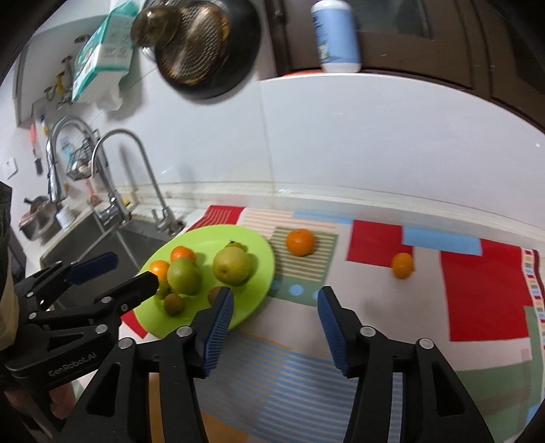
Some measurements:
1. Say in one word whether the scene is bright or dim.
Bright
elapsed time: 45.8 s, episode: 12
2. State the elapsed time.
The elapsed time is 45.8 s.
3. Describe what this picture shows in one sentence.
Black robot grippers reach over a kitchen counter with a patchwork-patterned covering, where a green plate of fruit sits near a sink and two orange fruits lie off the plate.
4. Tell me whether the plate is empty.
No, it holds fruit.
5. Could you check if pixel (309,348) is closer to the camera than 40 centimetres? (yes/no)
yes
